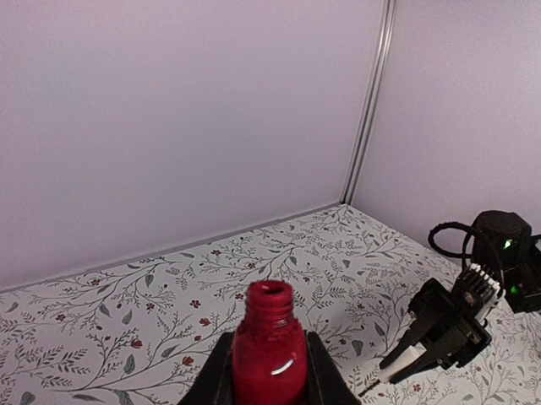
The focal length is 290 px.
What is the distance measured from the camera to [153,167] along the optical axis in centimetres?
47.3

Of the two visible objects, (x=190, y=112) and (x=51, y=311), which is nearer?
(x=51, y=311)

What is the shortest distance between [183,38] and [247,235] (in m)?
0.418

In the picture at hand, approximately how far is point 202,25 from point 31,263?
49.8cm

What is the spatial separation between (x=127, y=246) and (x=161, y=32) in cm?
38.2

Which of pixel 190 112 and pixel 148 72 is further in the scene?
pixel 190 112

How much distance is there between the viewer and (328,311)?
450mm

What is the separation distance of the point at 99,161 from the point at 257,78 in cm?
33.4

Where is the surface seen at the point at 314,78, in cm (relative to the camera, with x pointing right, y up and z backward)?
(11.2, 28.8, -64.0)

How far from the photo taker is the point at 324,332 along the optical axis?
407mm

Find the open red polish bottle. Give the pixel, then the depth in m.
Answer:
(270, 354), 0.065 m

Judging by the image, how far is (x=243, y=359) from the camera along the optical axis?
6.6cm

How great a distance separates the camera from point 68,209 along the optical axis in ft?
1.281

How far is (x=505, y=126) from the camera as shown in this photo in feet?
1.779

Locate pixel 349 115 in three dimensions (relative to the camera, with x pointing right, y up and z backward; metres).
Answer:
(0.237, 0.243, -0.790)

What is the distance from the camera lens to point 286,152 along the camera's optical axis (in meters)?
0.681

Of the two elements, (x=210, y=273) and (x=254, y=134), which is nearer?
(x=210, y=273)

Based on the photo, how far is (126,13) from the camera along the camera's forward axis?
32.8 cm
